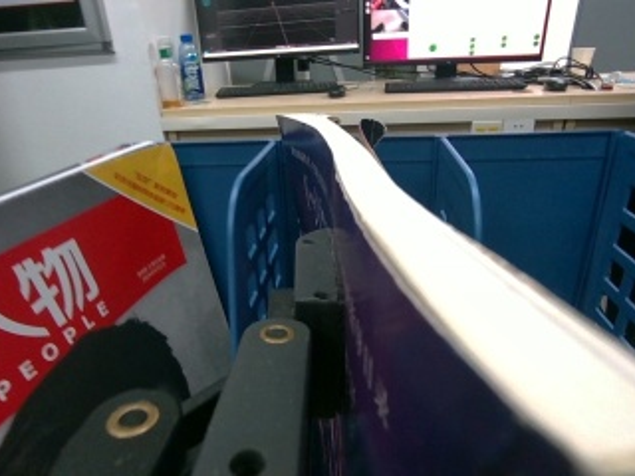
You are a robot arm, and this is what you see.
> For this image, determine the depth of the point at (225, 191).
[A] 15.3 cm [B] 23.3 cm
B
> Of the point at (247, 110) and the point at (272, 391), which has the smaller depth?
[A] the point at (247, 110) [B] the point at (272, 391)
B
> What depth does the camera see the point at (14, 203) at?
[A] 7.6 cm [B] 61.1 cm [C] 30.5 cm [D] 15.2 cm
D
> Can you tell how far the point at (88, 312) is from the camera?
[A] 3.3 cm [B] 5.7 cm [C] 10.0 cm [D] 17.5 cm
D
